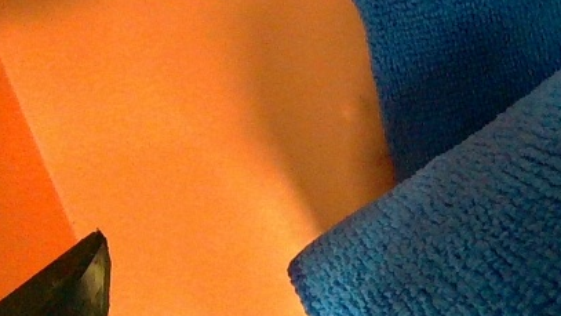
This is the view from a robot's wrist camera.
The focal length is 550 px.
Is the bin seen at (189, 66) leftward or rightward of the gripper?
left
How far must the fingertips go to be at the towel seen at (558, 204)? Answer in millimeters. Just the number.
40
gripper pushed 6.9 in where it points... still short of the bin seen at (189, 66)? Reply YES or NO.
NO.
